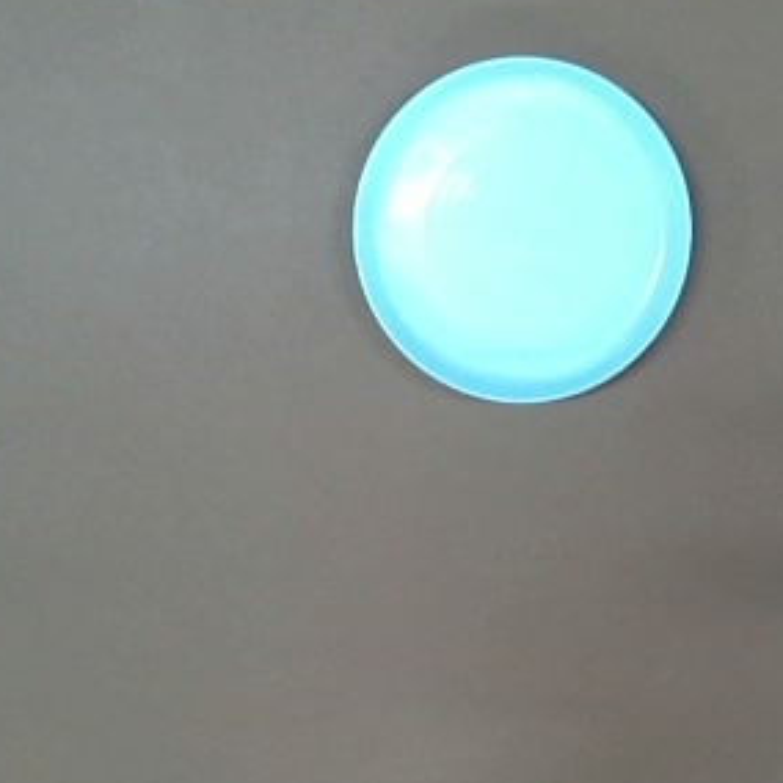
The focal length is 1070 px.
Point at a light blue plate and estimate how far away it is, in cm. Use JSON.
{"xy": [525, 224], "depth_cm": 59.4}
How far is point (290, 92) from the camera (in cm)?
59.0
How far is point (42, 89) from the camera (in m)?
0.59
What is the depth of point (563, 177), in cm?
58.8
